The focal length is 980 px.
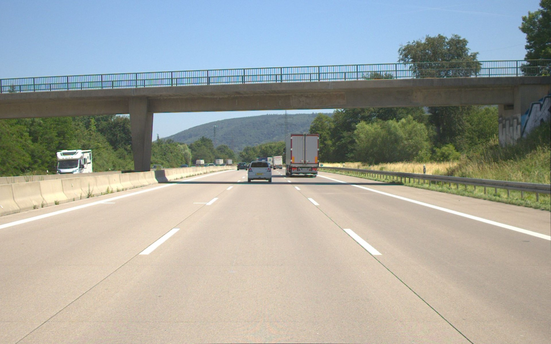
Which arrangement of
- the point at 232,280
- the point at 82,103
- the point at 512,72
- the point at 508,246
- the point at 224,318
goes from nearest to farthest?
the point at 224,318, the point at 232,280, the point at 508,246, the point at 512,72, the point at 82,103

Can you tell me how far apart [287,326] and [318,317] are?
0.61 meters

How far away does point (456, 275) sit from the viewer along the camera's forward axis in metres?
13.1

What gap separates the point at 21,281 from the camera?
12.2 m

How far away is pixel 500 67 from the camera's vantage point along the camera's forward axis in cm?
6651

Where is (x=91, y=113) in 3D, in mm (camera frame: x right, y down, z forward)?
(-12686, -3853, 68679)

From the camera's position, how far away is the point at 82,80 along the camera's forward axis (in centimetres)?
7322

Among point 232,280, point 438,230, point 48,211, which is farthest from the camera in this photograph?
point 48,211

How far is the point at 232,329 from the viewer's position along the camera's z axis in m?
8.90

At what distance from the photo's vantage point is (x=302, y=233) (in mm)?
20219

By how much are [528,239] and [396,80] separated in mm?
43334

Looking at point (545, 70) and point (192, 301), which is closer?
point (192, 301)

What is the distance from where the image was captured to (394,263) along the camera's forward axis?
14.6m

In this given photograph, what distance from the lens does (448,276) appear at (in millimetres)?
13107

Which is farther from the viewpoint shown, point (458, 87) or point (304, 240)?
point (458, 87)

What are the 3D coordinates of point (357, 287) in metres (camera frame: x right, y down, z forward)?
(1.01, 1.42, 11.78)

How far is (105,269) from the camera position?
44.9ft

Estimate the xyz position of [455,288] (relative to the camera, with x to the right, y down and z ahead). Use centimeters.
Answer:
(216, 142, 1171)

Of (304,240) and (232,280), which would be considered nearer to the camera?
(232,280)

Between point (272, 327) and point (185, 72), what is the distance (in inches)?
2238

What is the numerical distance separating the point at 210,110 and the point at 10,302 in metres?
56.6

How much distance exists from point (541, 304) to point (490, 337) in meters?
2.22

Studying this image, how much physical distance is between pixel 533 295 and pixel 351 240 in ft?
24.4
